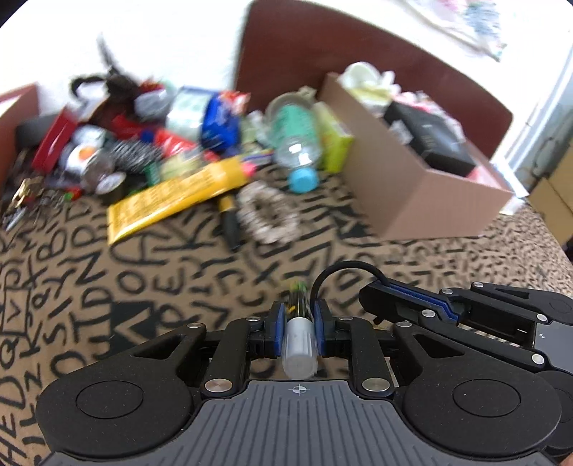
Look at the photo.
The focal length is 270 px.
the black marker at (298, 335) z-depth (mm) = 118
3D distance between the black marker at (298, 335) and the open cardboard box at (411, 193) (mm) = 219
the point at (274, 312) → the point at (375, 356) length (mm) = 59
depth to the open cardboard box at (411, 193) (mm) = 271
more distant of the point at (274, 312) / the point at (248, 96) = point at (248, 96)
